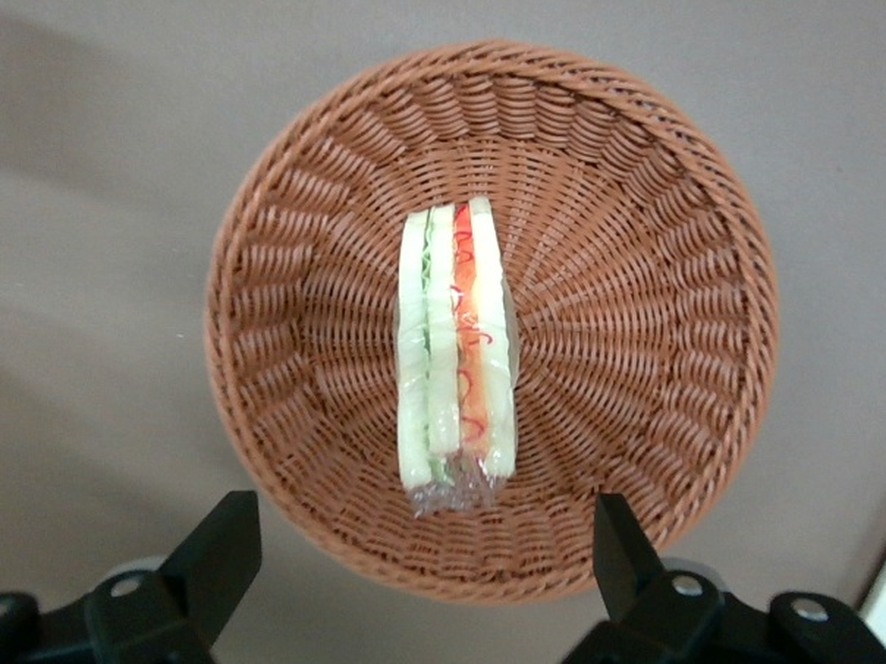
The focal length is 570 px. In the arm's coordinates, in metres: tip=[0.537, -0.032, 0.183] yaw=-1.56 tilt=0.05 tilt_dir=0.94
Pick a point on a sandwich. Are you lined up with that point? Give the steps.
Sandwich: pixel (456, 353)
Where the gripper would land: (448, 428)
Error right in the picture ≈ 0.002 m
Error up in the picture ≈ 0.027 m
Picture right, in the arm's axes = (cos(yaw), sin(yaw)) = (cos(-1.56), sin(-1.56)) = (0.011, -1.000)
Picture up, in the arm's axes = (-sin(yaw), cos(yaw)) = (1.000, 0.011)
Move = error right * picture right + error up * picture up = 0.002 * (0.011, -1.000) + 0.027 * (1.000, 0.011) = (0.027, -0.002) m
New position = tip + move = (0.537, -0.032) + (0.027, -0.002) = (0.564, -0.034) m
Length of the move = sqrt(0.027^2 + (-0.002)^2) = 0.027 m
Lined up (within 0.02 m)? 0.027 >= 0.02, so no
